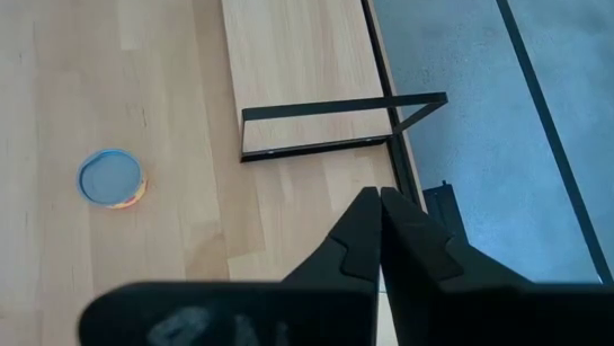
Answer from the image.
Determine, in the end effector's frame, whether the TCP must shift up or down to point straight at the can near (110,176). down
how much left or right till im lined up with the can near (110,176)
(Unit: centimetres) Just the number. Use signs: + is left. 26.2
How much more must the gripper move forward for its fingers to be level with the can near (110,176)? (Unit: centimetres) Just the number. 26.6
